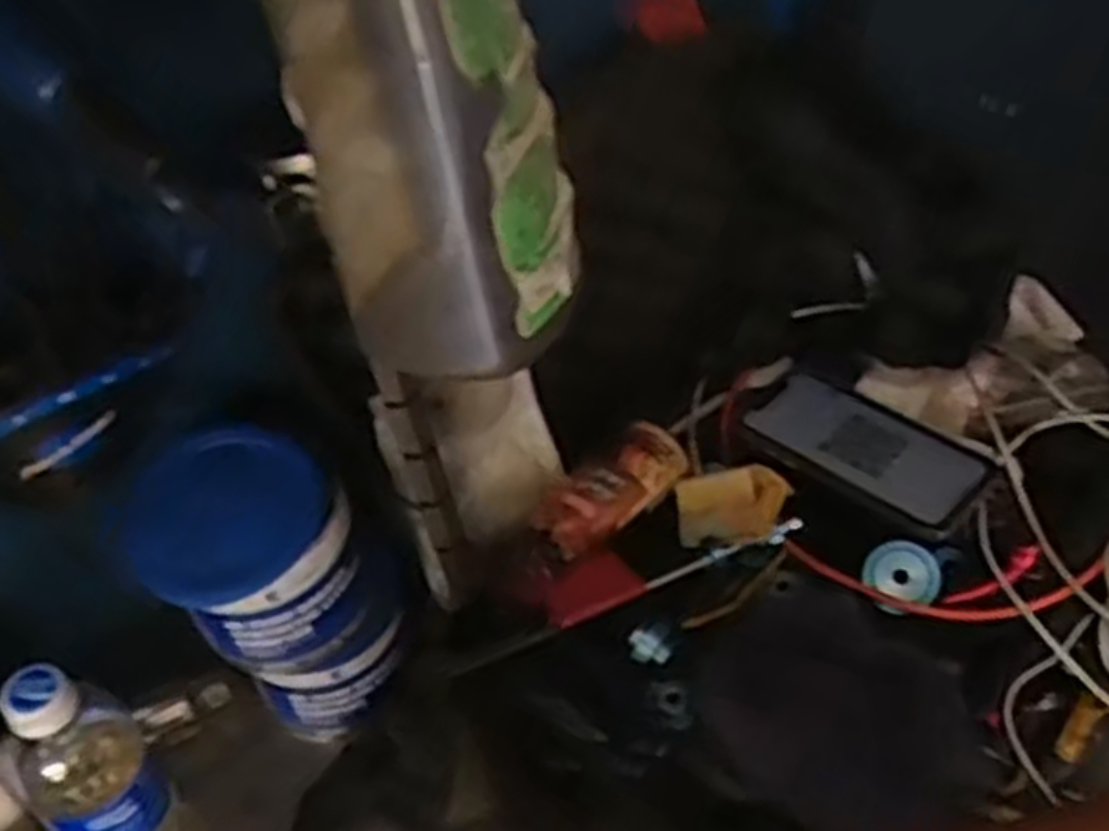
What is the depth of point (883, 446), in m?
0.72
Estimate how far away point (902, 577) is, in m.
0.67
